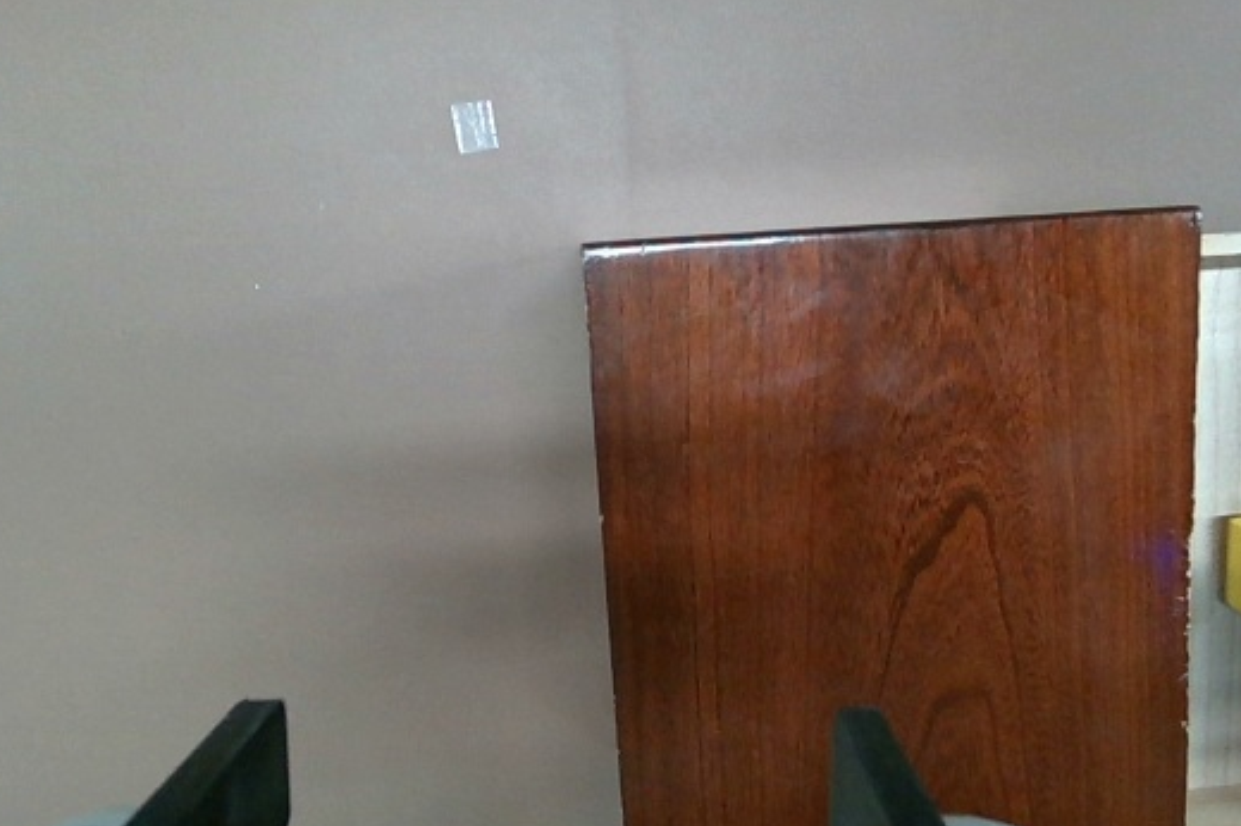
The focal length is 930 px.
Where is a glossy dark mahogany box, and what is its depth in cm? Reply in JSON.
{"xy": [893, 559], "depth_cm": 39.2}
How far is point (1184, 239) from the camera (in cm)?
37.9
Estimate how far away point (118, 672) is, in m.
0.60
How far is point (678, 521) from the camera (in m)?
0.38
